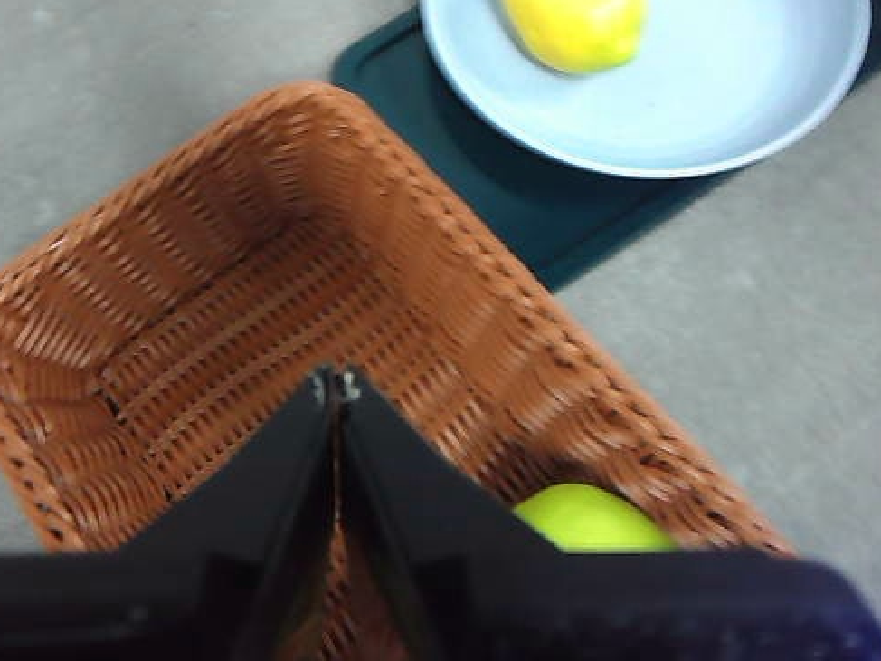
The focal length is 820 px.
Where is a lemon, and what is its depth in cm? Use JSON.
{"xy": [574, 0], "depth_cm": 37.7}
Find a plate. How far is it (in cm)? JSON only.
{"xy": [757, 28], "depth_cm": 40.9}
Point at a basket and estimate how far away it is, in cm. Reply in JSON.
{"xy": [198, 317], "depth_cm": 38.0}
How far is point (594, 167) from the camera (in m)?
0.37
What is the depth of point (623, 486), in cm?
29.6
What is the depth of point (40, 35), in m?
0.48
